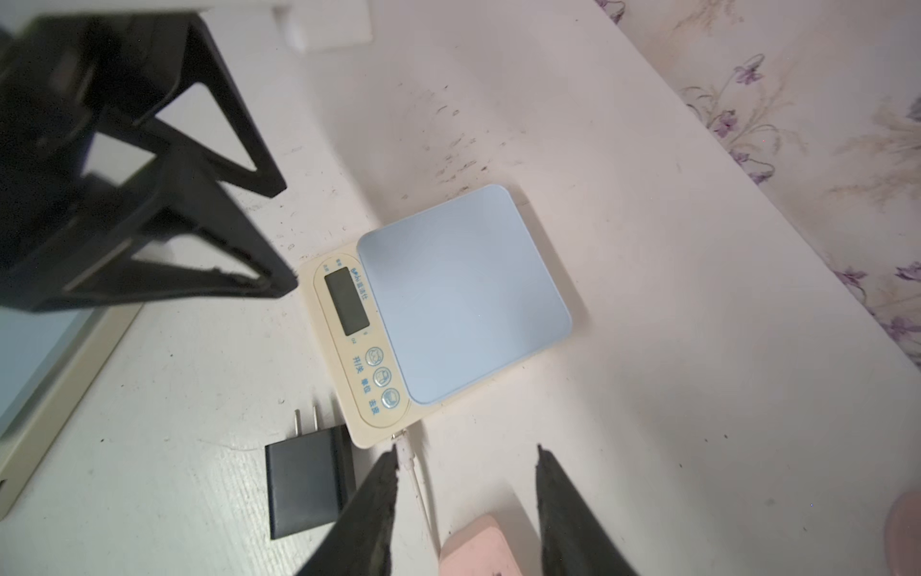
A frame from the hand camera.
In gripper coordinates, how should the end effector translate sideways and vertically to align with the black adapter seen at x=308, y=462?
It's 99 millimeters to the left and 96 millimeters down in the gripper's frame.
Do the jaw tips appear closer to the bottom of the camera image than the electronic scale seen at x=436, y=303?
Yes.
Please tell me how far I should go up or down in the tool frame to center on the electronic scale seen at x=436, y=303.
It's 25 millimeters down in the gripper's frame.
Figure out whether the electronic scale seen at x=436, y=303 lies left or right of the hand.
I'm going with left.
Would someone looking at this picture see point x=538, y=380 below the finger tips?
No.
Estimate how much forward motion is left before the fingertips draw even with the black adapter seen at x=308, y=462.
That'd be 72 millimeters.
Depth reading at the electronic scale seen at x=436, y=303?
231 millimeters from the camera.
